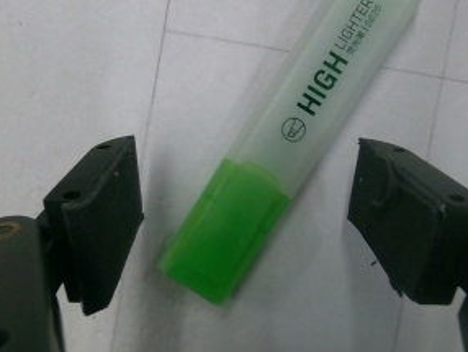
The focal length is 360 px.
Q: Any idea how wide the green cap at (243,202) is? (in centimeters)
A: Approximately 2.3 cm.
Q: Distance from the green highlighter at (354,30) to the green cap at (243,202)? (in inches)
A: My estimate is 2.3 in.
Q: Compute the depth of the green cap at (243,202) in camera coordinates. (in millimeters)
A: Looks like 102 mm.
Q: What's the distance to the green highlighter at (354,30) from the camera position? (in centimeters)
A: I'd say 10.1 cm.
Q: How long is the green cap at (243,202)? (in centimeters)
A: Probably 4.0 cm.
